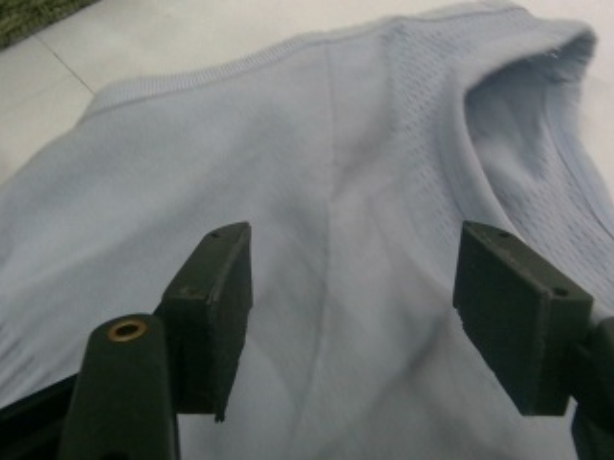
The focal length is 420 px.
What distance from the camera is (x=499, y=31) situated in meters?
0.175

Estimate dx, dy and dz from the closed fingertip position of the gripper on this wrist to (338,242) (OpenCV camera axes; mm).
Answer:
(0, -2, 34)

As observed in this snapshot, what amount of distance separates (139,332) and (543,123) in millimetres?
175

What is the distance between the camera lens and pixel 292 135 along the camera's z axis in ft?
0.569

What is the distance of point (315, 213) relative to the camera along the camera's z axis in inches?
6.07

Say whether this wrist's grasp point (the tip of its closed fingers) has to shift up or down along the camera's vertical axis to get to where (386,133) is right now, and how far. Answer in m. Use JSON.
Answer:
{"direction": "up", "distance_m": 0.046}

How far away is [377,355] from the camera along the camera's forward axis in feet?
0.383

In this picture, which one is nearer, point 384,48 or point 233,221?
point 233,221

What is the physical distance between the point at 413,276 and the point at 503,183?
0.192 feet

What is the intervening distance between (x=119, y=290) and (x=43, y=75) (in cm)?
15.4

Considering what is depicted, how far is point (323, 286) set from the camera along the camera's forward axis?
0.137 metres

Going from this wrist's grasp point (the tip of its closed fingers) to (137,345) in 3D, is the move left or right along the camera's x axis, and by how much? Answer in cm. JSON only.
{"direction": "left", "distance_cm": 3.6}

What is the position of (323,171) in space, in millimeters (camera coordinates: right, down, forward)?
(6, -23, 163)

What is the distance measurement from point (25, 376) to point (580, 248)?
7.38 inches

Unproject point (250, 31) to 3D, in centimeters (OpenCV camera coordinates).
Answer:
(-3.2, -11.2, 23.4)

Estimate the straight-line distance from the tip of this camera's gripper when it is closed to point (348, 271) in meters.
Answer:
0.028

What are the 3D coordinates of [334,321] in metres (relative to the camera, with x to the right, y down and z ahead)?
(0.009, 0.028, 0.127)

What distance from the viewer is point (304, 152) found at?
16.8cm

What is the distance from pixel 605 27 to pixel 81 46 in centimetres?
28.6

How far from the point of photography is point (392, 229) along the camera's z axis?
5.98 inches

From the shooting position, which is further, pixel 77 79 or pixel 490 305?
pixel 77 79

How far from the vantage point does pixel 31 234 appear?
0.168 meters

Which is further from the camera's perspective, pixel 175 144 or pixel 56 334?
pixel 175 144

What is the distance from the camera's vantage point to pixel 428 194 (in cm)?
15.5

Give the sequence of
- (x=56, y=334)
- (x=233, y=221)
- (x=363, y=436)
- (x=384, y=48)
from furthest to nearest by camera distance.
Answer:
1. (x=384, y=48)
2. (x=233, y=221)
3. (x=56, y=334)
4. (x=363, y=436)

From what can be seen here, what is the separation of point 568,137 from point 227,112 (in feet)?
0.476

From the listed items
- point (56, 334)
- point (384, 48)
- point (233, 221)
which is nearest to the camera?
point (56, 334)
